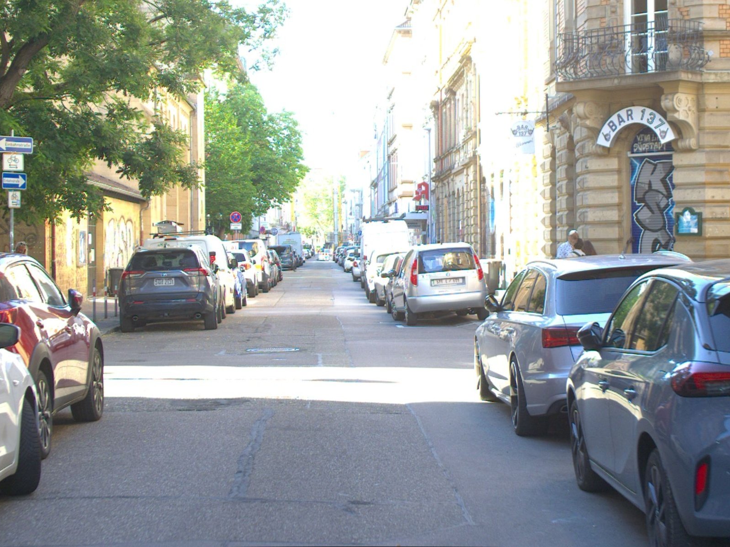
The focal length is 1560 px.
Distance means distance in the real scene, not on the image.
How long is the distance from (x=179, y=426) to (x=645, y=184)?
19.2 m

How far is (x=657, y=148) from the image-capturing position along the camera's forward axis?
30.8 meters

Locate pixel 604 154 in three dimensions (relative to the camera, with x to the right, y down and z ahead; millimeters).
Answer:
(4792, -2366, 31275)

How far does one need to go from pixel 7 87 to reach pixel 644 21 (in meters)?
12.6

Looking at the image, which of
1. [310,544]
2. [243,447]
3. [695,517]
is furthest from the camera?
[243,447]

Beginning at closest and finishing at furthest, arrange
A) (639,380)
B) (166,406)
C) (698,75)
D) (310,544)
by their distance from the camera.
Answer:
1. (639,380)
2. (310,544)
3. (166,406)
4. (698,75)

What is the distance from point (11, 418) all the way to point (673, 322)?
369 cm

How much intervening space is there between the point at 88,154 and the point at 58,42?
2202mm

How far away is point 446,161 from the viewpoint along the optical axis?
76.5 metres

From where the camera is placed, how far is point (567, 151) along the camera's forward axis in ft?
123

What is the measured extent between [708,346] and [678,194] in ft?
78.3

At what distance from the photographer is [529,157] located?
142 feet

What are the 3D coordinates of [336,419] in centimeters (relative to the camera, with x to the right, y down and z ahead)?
(-26, 127, 1374)

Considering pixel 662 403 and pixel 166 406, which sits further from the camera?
pixel 166 406

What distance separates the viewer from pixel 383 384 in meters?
17.3

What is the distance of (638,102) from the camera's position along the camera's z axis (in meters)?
30.7

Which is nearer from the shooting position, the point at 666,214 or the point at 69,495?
the point at 69,495

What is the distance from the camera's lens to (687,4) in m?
29.8

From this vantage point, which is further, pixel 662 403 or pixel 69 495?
pixel 69 495

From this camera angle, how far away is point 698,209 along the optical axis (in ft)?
97.4

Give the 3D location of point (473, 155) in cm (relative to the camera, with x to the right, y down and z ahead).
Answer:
(436, -470, 6259)

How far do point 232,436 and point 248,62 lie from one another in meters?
25.7

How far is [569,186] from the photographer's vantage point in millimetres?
37737
